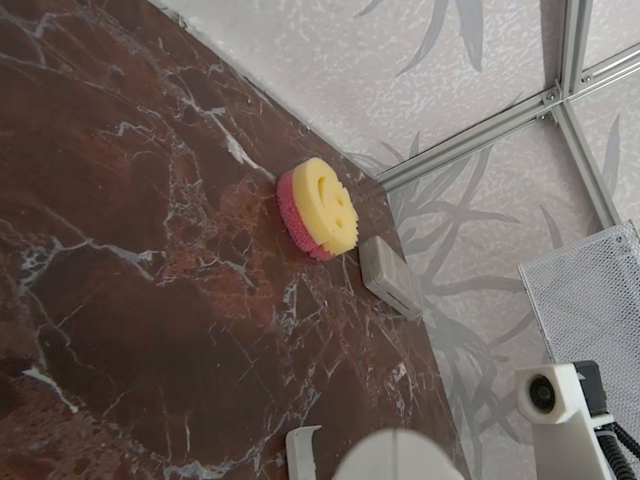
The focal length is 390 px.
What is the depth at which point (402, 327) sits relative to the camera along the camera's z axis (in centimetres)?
59.8

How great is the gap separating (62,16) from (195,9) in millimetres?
170

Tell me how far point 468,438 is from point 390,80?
1.978ft

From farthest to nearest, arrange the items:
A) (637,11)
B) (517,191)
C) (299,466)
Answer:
(517,191) → (637,11) → (299,466)

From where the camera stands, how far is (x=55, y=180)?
0.244 metres

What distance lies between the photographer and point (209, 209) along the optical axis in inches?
13.15

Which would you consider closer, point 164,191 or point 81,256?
point 81,256

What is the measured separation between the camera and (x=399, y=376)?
0.519 m

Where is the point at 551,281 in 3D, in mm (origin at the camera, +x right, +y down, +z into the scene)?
(399, 66, 608)

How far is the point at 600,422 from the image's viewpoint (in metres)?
0.193

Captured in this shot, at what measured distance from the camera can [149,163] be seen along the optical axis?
0.994 feet

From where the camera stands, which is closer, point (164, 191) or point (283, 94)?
point (164, 191)

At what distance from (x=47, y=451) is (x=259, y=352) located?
0.145 meters

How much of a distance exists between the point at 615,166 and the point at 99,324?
768 mm

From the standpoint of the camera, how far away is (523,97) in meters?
0.688

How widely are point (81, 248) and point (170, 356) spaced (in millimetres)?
72

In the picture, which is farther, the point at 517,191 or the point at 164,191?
the point at 517,191

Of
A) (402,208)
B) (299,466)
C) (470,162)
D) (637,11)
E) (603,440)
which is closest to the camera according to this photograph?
(603,440)

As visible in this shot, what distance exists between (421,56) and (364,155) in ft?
0.740

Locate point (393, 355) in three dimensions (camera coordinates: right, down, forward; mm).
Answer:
(104, 150, 527)

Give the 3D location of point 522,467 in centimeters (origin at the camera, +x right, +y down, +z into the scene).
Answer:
(36.3, 38.4, 62.2)

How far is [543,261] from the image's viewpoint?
56.6cm

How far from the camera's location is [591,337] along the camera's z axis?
0.573m
